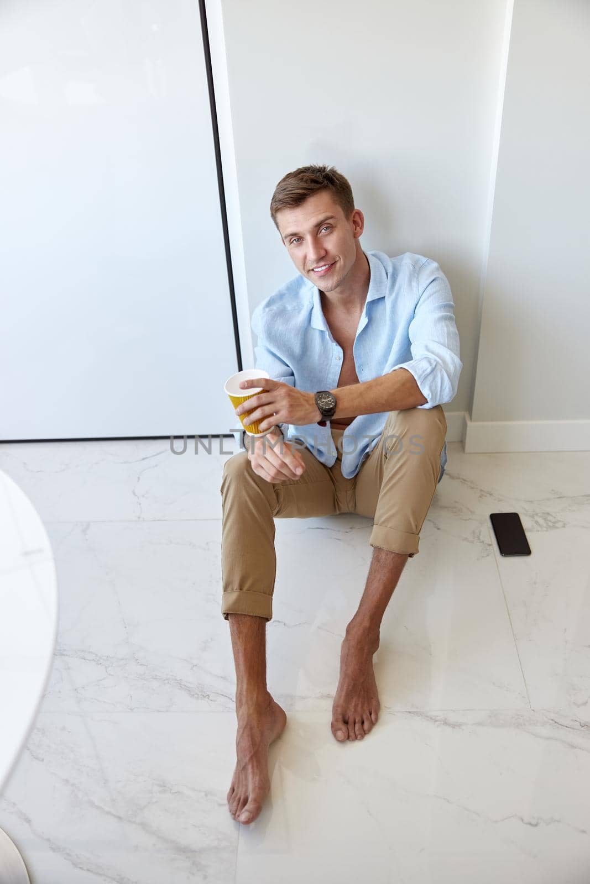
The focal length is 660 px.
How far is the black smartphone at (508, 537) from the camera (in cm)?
174.1
